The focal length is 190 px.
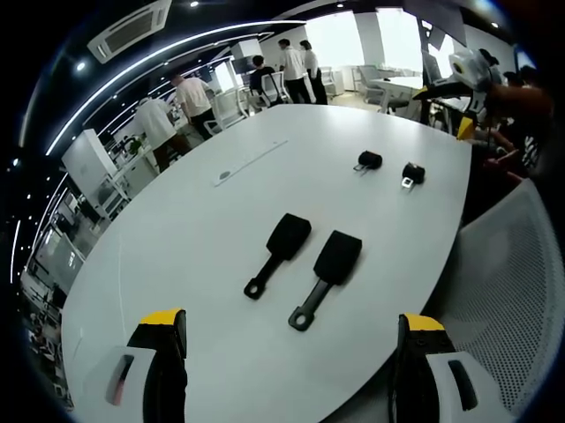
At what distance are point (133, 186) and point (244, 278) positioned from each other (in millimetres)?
3150

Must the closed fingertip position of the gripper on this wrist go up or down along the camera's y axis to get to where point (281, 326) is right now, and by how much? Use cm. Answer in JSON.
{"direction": "down", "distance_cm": 8.6}

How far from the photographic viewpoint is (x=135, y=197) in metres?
0.708

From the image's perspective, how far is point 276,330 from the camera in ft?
0.771

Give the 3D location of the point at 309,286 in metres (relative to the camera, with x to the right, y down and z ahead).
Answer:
(0.027, 0.093, 0.268)

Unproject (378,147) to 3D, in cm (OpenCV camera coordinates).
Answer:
(25.0, -22.1, 46.4)

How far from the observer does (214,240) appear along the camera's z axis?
1.229 ft

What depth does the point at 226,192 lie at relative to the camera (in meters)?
0.478

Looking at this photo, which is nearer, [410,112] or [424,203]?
[424,203]

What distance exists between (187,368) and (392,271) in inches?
14.52

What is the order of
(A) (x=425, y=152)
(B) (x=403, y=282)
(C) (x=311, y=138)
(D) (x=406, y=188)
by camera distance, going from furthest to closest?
(C) (x=311, y=138) → (A) (x=425, y=152) → (D) (x=406, y=188) → (B) (x=403, y=282)

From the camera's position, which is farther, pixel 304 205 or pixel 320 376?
pixel 304 205

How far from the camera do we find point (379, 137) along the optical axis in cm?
50.3

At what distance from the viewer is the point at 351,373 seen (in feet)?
0.566

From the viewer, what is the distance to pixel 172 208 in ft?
1.671

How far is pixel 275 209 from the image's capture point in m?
0.390

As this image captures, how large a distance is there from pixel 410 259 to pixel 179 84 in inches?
113.92

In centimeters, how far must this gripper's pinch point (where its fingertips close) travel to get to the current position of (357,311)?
15.4

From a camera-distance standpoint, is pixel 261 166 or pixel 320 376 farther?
pixel 261 166

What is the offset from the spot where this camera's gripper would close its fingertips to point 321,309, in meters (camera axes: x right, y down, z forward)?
(0.039, 0.061, 0.126)

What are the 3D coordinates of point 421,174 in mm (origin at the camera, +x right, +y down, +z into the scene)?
(290, -111, 333)

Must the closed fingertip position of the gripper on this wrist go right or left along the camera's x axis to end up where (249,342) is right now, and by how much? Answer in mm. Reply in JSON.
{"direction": "left", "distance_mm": 64}

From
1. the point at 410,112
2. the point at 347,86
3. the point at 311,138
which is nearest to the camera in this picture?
the point at 311,138

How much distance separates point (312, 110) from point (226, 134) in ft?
1.471

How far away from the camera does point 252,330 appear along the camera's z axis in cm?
24.0

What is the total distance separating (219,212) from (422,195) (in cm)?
46.5

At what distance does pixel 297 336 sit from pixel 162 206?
0.598 meters
